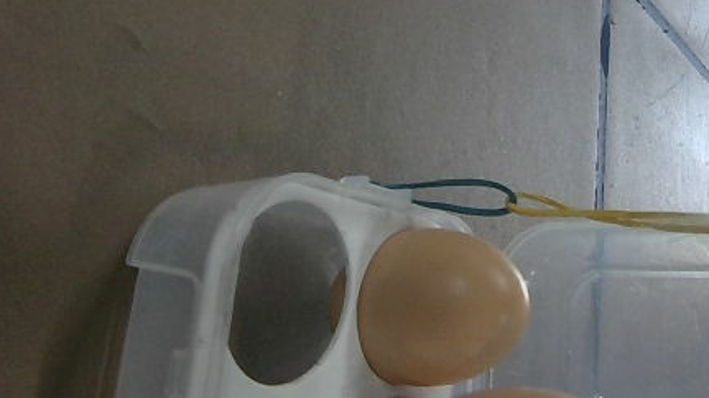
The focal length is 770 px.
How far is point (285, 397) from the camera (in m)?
0.178
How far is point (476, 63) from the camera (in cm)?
32.3
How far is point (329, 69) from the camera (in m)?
0.245
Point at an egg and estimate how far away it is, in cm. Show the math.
Position in the image: (443, 303)
Endpoints: (357, 307), (528, 307)
Size in pixels = 528 - 357 = 171 px
Real size ≈ 4.6 cm
Depth = focal length · real size / size in pixels = 770 · 4.6 / 171 = 20.7 cm
